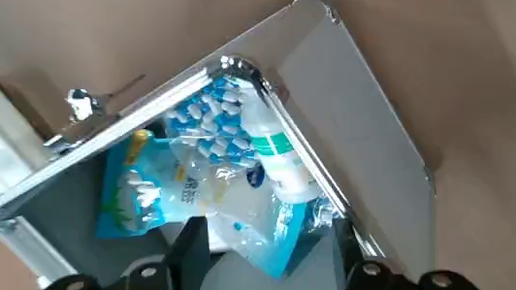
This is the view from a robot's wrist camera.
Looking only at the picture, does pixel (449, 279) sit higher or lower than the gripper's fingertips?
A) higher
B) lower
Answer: B
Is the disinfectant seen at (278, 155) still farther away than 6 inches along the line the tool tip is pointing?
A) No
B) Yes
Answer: A
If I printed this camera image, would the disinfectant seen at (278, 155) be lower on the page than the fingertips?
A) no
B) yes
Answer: A
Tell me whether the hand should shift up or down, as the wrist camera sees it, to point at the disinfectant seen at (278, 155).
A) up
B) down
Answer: A
